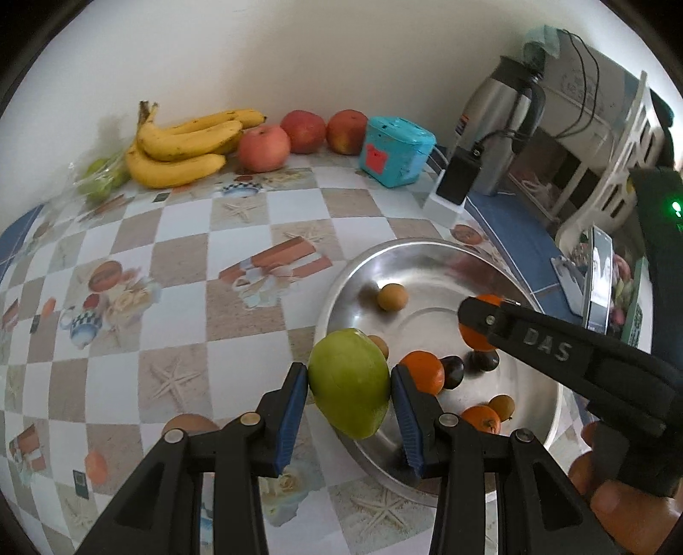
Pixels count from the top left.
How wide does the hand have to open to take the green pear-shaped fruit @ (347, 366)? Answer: roughly 4 centimetres
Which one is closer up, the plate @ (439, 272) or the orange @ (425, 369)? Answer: Closer: the orange
